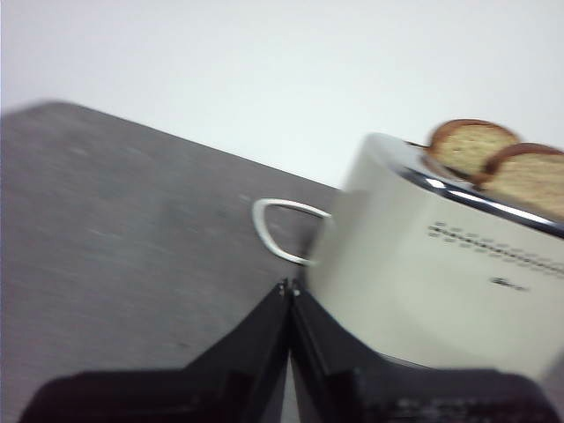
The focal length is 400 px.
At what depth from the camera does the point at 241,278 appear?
41.6 cm

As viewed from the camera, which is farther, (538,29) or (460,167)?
(538,29)

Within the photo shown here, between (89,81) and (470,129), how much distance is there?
620mm

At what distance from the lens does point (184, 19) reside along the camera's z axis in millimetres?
664

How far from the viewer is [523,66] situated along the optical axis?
73.4cm

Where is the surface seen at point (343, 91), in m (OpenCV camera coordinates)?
(0.101, -0.223, 0.740)

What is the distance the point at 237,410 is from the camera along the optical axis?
6.3 cm

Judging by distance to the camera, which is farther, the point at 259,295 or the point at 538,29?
the point at 538,29

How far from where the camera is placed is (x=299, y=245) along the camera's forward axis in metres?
0.529

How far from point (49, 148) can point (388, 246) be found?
18.09 inches

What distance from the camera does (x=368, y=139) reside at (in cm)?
38.2

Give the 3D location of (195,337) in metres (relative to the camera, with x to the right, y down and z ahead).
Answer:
(-0.075, 0.102, 0.323)

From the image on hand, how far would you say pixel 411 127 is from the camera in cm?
78.2

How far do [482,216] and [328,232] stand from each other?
154mm

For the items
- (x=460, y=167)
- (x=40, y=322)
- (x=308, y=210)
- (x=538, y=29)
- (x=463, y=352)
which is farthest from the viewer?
(x=538, y=29)

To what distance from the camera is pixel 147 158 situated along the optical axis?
0.613 m

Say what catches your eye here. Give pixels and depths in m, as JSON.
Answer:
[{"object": "toaster", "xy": [440, 283], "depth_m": 0.320}]

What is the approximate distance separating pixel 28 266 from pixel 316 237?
1.145 ft
